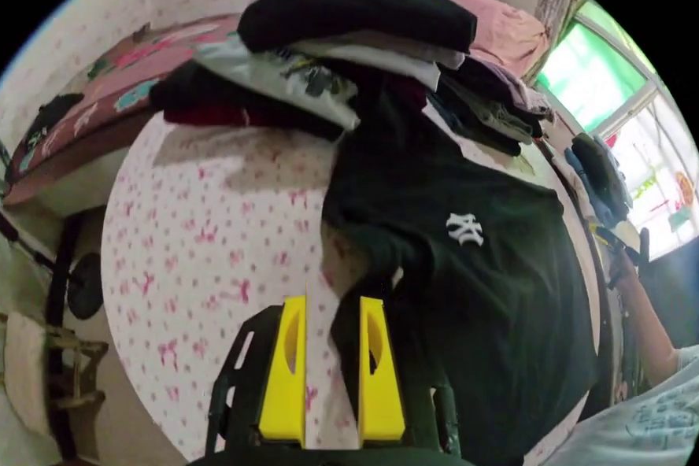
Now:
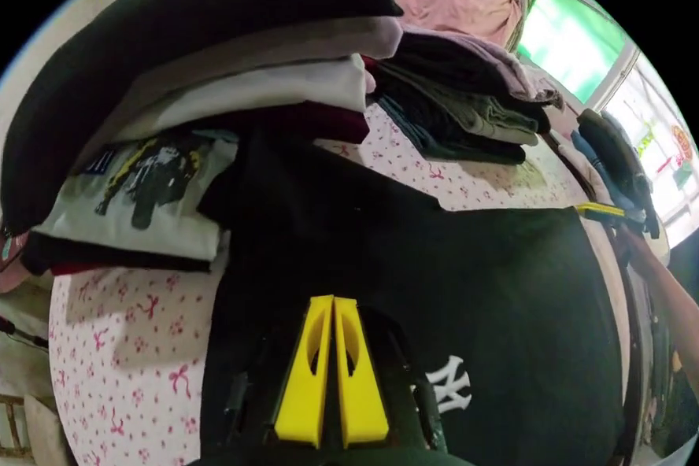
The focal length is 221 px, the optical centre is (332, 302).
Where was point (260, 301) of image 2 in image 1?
[369, 162]
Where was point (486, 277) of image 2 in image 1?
[488, 198]
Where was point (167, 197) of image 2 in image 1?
[329, 89]
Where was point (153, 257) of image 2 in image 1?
[306, 116]
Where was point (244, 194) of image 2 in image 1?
[377, 104]
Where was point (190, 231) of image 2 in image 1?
[342, 109]
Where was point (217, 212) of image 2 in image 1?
[359, 108]
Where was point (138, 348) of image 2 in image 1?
[257, 176]
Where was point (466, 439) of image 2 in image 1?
[486, 281]
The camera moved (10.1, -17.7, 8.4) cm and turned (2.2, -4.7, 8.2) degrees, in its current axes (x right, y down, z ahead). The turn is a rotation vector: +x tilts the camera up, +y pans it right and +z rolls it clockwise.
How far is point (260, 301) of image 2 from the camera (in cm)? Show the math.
Match in image 1: (369, 162)
Lens distortion: too large to triangulate
Estimated depth: about 17.4 cm
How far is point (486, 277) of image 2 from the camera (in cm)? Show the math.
Match in image 1: (488, 198)
Lens distortion: too large to triangulate
Estimated depth: about 20.2 cm
